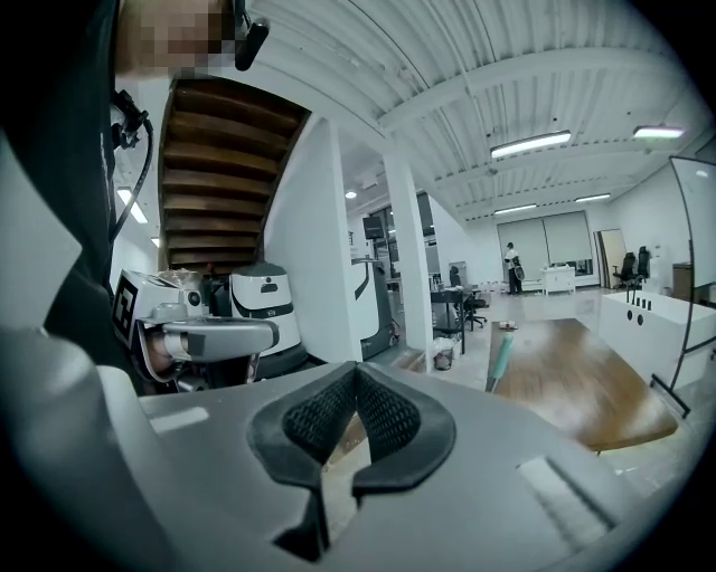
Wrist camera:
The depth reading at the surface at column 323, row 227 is 1.35 m.
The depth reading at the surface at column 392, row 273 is 7.77 m.
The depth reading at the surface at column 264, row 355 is 1.32 m.
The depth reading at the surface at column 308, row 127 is 1.48 m.
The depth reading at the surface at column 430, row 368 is 1.69 m.
